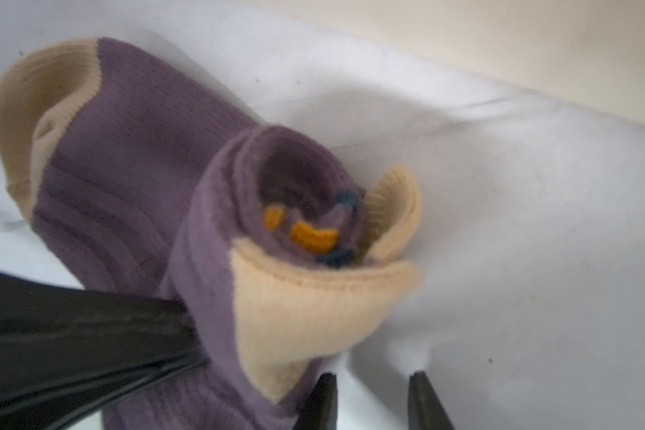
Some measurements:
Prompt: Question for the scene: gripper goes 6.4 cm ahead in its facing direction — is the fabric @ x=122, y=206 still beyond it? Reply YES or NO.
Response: NO

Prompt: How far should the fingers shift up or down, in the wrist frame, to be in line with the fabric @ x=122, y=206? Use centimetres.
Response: Approximately 3.9 cm up.

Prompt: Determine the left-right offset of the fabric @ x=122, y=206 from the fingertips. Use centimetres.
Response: Roughly 8.0 cm to the left for the fabric @ x=122, y=206.

